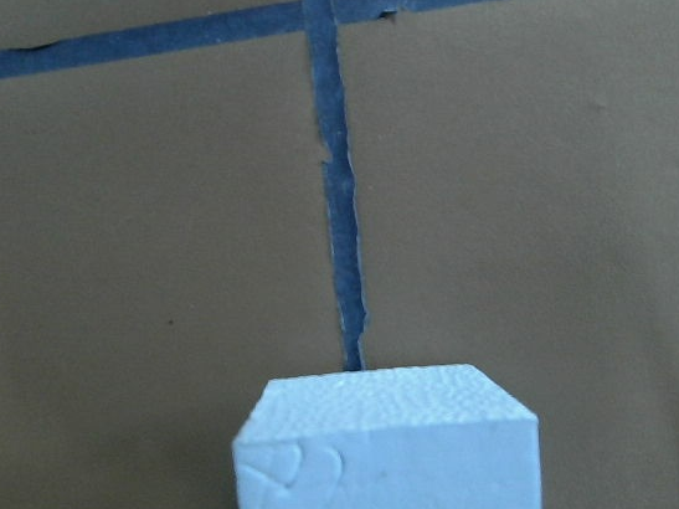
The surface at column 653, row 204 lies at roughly 17.0 centimeters from the camera.
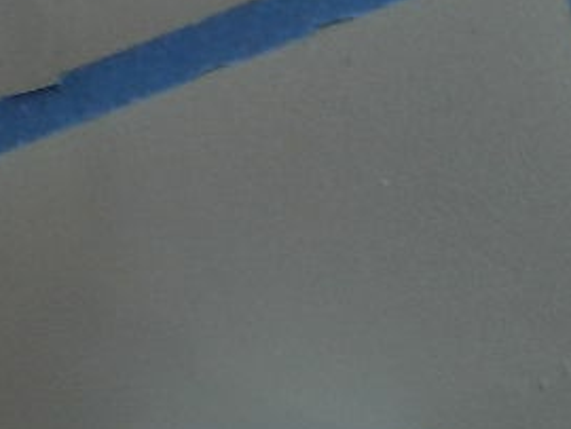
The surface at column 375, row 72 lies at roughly 18.5 centimeters from the camera.
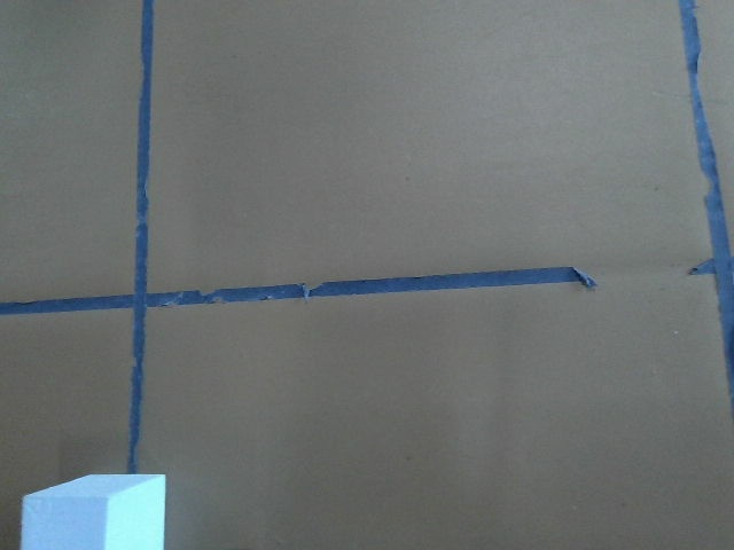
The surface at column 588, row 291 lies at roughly 33.9 centimeters from the camera.
